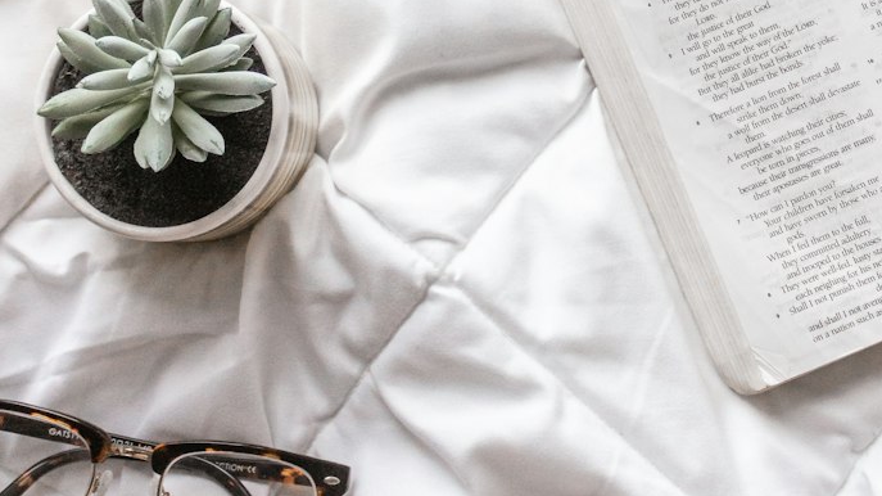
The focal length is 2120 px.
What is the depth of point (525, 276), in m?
0.666
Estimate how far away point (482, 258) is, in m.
0.666
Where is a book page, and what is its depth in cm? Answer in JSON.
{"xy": [822, 14], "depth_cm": 68.0}
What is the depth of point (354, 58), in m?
0.678
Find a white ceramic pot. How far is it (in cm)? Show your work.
Pixel: (266, 168)
Edges: (66, 201), (316, 111)
Apparent span = √((316 − 66)² + (201 − 111)²) = 266 px
Actual span ≈ 8.1 cm
Distance = focal length × actual span / apparent span = 2120 × 8.1 / 266 = 64.6 cm
